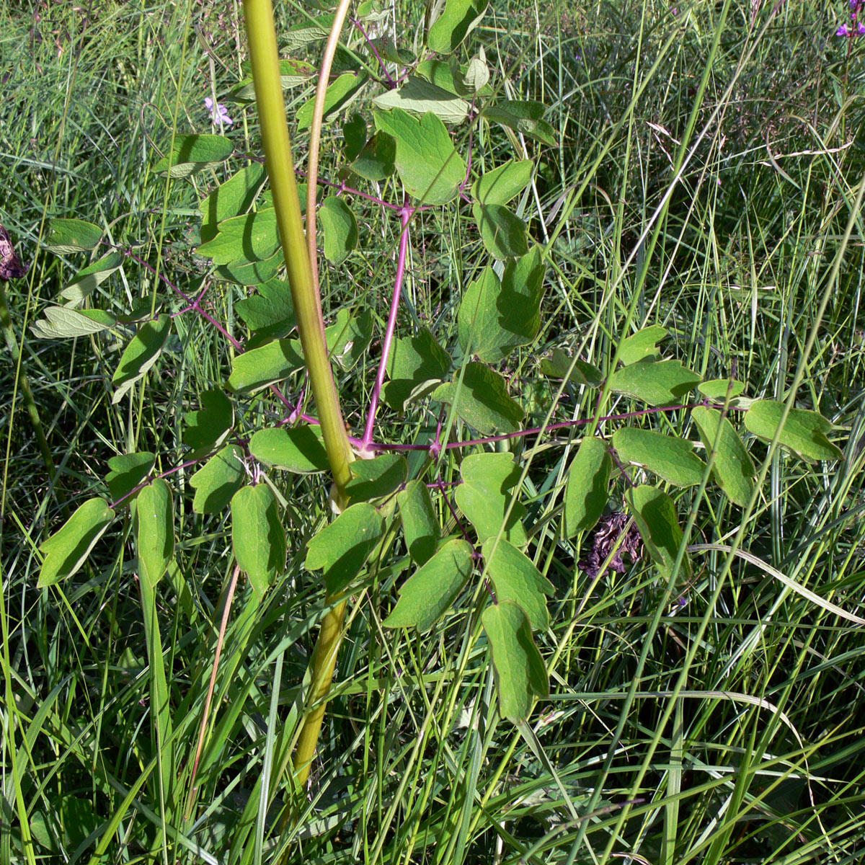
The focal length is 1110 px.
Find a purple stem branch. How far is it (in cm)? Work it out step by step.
Position in the image: (390, 327)
Opposite edges: (366, 450), (411, 207)
Size in pixels = √((411 − 366)² + (450 − 207)²) = 247 px
Physical size ≈ 7.4 cm
Depth = focal length × physical size / size in pixels = 1110 × 7.4 / 247 = 33.3 cm
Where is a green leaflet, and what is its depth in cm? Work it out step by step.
Position in the image: (515, 660)
Opposite edges: (502, 601), (526, 718)
Size in pixels = √((526 − 502)² + (718 − 601)²) = 119 px
Physical size ≈ 3.2 cm
Depth = focal length × physical size / size in pixels = 1110 × 3.2 / 119 = 29.8 cm
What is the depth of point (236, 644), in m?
0.407
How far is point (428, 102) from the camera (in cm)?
32.4
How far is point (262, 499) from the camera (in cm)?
32.9
